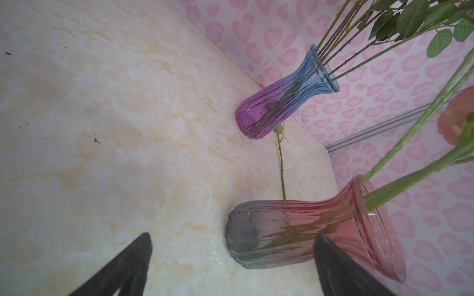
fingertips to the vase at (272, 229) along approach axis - 10.1 centimetres
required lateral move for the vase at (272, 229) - right
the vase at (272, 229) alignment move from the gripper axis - 6.2 centimetres right; 11.6 centimetres down
